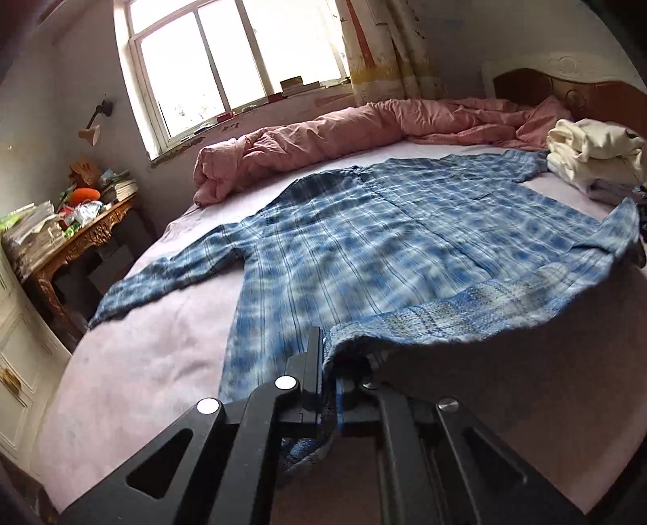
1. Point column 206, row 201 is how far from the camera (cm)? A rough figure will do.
93
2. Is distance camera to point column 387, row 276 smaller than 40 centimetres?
yes
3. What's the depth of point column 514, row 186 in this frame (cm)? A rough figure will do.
40
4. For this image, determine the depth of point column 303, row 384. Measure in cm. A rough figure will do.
8
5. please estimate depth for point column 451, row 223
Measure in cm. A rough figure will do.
35
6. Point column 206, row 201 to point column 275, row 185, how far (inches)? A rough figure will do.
13
